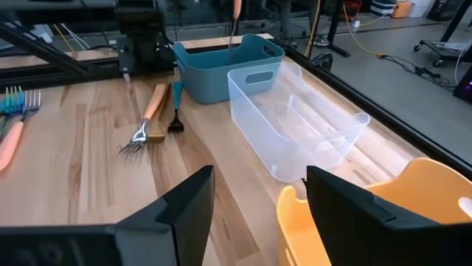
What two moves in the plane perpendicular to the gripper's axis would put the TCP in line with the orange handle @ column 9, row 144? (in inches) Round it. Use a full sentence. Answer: It's 13 inches to the left and 3 inches down in the gripper's frame.
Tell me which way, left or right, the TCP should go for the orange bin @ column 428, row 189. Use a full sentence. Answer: To line up with the orange bin @ column 428, row 189, the gripper must shift right.
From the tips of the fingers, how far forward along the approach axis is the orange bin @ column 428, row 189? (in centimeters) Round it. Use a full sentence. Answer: Along where the gripper points, the separation between its tips and the orange bin @ column 428, row 189 is 13 centimeters.
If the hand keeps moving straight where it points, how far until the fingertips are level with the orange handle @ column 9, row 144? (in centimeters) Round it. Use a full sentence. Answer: Along where the gripper points, the separation between its tips and the orange handle @ column 9, row 144 is 21 centimeters.
